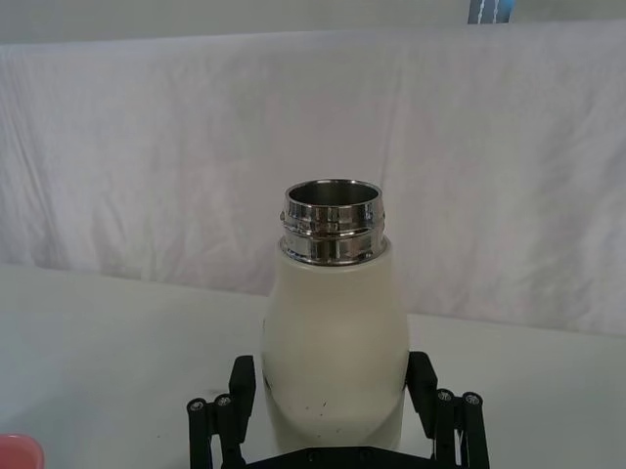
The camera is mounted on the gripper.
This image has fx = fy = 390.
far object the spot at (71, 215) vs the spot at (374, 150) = spot at (71, 215)
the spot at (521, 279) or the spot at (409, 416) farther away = spot at (521, 279)
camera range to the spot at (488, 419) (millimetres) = 314
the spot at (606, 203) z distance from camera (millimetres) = 423
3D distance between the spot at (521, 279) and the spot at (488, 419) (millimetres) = 219
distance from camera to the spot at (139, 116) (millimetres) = 512
